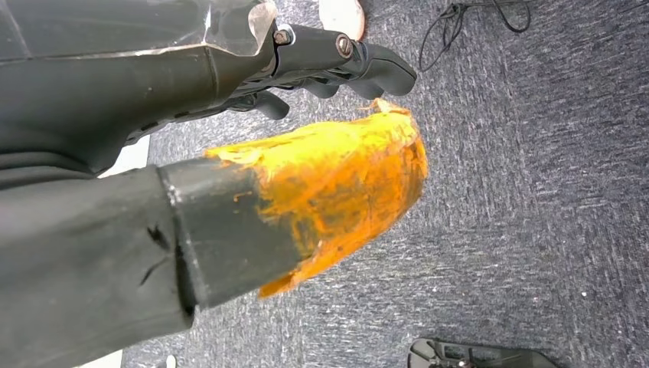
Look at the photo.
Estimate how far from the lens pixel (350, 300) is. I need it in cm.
68.1 centimeters.
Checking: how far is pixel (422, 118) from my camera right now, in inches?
It's about 25.4 inches away.
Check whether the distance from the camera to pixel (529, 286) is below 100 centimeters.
yes
